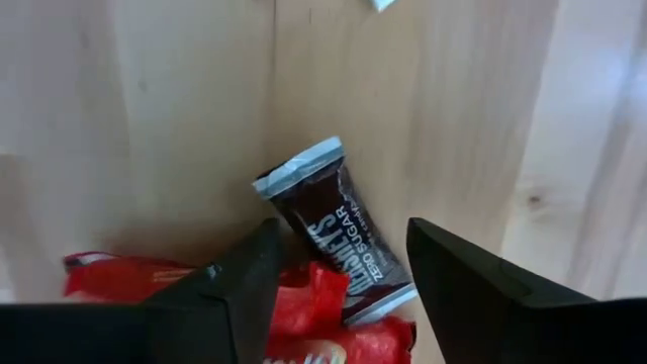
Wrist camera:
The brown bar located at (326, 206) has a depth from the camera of 4.1 in.
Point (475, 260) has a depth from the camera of 3.0 in.
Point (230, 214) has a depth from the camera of 4.5 in.
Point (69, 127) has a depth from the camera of 3.9 in.
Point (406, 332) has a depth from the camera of 5.0 in.
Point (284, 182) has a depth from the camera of 4.0 in.
